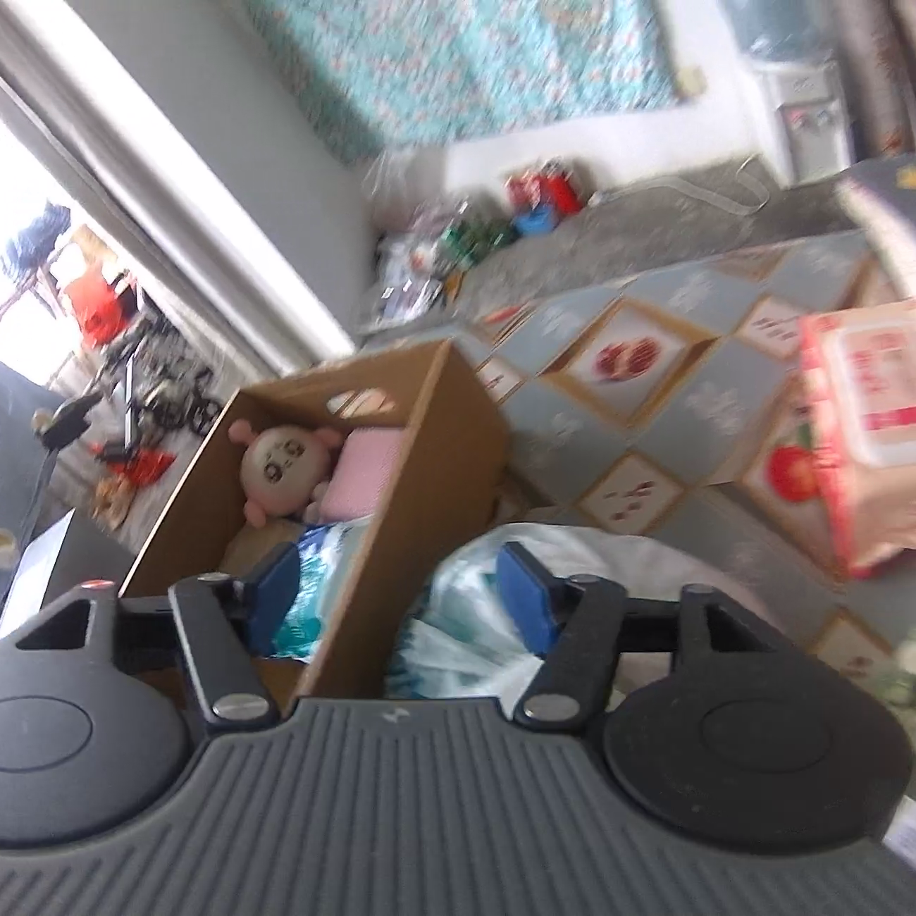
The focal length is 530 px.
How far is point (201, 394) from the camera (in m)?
1.952
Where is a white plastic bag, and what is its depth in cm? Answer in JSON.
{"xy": [461, 647], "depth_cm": 26.2}
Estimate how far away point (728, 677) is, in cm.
5.7
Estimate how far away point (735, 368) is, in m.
0.381
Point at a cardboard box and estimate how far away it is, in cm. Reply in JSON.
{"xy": [453, 405], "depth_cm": 40.4}
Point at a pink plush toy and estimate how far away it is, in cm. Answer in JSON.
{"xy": [285, 466], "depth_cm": 54.0}
